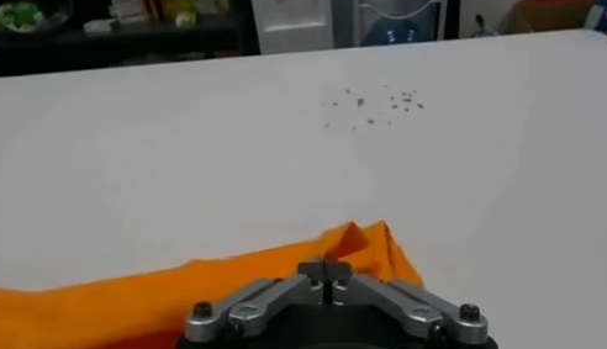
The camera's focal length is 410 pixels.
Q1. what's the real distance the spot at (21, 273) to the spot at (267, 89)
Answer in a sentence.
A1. It's about 335 millimeters.

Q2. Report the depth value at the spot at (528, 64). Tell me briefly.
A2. Roughly 507 millimeters.

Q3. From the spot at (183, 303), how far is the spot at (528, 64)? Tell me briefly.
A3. About 489 millimeters, straight-line.

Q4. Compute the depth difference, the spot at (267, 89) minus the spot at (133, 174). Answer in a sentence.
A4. Depth difference is 105 millimeters.

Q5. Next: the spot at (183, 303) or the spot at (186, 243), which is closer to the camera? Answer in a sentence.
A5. The spot at (183, 303) sits closer.

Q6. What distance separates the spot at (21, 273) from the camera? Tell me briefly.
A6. Close to 342 millimeters.

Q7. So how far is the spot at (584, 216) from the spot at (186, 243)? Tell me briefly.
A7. roughly 327 millimeters

